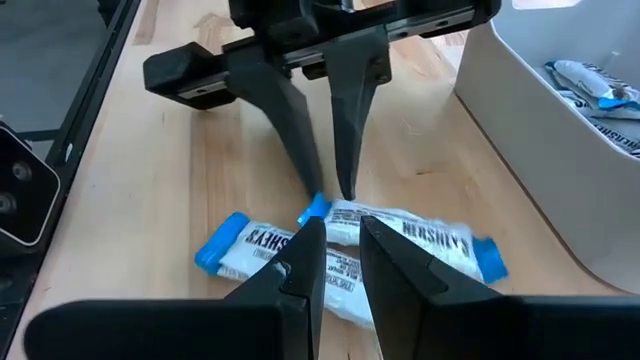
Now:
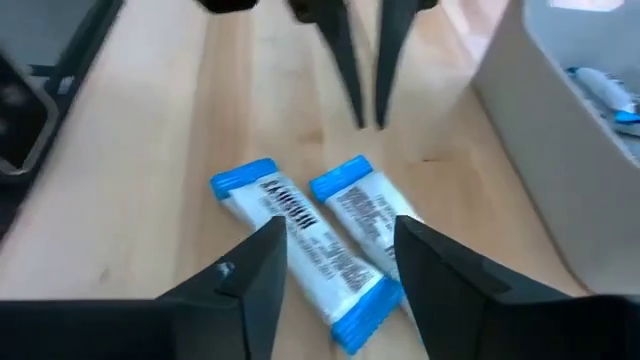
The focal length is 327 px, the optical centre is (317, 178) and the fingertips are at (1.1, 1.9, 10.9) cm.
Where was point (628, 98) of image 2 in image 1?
[607, 84]
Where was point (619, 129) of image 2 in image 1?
[604, 114]
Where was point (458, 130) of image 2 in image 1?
[448, 138]
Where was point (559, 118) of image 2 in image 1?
[539, 115]
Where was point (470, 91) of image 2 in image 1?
[454, 98]
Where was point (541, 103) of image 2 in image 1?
[520, 102]
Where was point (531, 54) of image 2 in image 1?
[503, 58]
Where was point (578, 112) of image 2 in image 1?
[556, 107]
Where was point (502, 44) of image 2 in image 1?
[475, 53]
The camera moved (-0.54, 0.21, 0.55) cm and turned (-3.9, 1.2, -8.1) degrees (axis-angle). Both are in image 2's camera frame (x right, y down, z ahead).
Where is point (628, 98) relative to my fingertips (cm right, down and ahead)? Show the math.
Match in image 1: (607, 84)
Lens distortion: small
With the camera's turn undone = (607, 84) rotated by (3.9, -1.2, 8.1) degrees = (612, 103)
Disparity in x = 612 - 628 = -16 px
Pixels from centre = 612 - 317 = 295 px
Depth = (focal length · move right - pixels from centre · move ahead) / disparity = (327 · (-0.54) - 295 · 0.55) / (-16) = (-176.58 - 162.25) / (-16) = -338.83 / (-16) = 21.2 cm
Right of the camera ≈ 20.4 cm
Down from the camera ≈ -5.3 cm
Offset = (right, down, depth) - fingertips = (20.4, -5.3, 21.2) - (1.1, 1.9, 10.9) = (19.3, -7.2, 10.3) cm
Between the fingers? no
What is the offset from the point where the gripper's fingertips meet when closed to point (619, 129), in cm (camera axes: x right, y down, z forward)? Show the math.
Match in image 1: (604, 114)
Lens distortion: small
With the camera's turn undone = (604, 114) rotated by (3.9, -1.2, 8.1) degrees = (603, 133)
Disparity in x = 603 - 619 = -16 px
Pixels from centre = 603 - 317 = 286 px
Depth = (focal length · move right - pixels from centre · move ahead) / disparity = (327 · (-0.54) - 286 · 0.55) / (-16) = (-176.58 - 157.3) / (-16) = -333.88 / (-16) = 20.9 cm
Right of the camera ≈ 19.6 cm
Down from the camera ≈ -3.2 cm
Offset = (right, down, depth) - fingertips = (19.6, -3.2, 20.9) - (1.1, 1.9, 10.9) = (18.5, -5.1, 10.0) cm
Between the fingers? no
